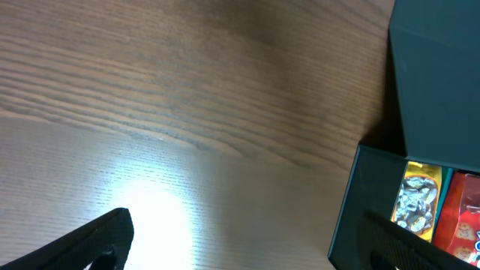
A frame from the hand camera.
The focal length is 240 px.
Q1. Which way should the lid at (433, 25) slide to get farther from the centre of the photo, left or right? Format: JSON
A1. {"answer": "right"}

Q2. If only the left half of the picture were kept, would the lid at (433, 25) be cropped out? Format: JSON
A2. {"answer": "yes"}

